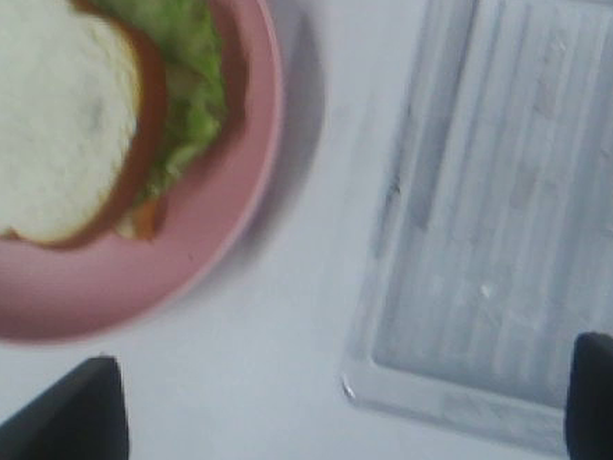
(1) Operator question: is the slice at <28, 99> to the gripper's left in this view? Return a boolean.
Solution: True
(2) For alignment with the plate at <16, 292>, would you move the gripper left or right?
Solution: Left
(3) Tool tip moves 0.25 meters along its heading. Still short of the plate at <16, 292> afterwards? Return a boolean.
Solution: False
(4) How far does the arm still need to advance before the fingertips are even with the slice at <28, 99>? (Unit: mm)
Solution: 168 millimeters
